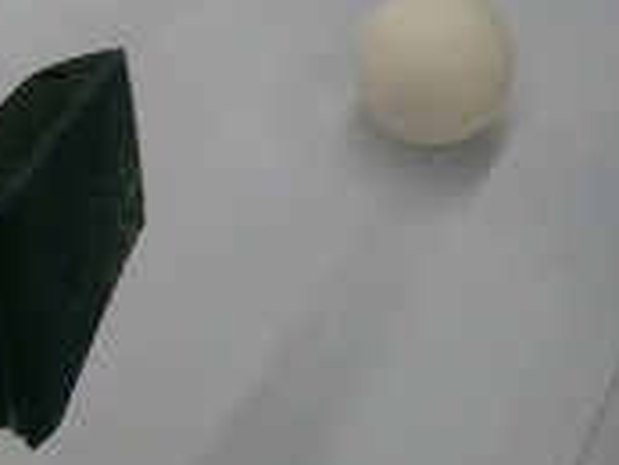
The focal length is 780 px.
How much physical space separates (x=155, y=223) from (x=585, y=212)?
10.8 cm

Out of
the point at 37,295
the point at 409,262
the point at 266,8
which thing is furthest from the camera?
the point at 266,8

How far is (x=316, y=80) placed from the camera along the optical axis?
0.21 m

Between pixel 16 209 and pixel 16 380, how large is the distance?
1.8cm

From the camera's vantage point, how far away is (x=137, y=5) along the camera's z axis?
0.719 ft

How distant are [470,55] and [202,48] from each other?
0.08m

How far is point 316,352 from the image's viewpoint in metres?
0.17

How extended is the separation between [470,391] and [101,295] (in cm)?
9.9

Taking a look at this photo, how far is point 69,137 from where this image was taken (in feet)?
0.29

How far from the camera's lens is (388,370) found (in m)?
0.17

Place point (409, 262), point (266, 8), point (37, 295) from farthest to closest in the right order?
1. point (266, 8)
2. point (409, 262)
3. point (37, 295)

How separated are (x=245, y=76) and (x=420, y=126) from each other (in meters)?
0.06

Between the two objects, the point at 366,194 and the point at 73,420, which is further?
the point at 366,194

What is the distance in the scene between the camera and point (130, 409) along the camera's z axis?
0.546 feet

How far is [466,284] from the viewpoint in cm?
18.5

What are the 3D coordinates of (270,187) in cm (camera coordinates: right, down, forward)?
(-0.9, -1.1, 19.4)

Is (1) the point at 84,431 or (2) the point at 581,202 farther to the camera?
(2) the point at 581,202

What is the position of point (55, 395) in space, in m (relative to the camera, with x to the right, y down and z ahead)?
(-0.027, 0.018, 0.088)

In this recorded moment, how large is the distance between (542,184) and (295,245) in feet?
0.22

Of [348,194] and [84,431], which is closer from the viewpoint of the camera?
[84,431]

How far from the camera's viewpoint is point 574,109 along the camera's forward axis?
21.3cm

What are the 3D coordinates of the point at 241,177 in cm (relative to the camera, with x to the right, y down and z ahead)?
(-1.7, -1.4, 19.5)

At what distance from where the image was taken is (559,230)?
194 millimetres
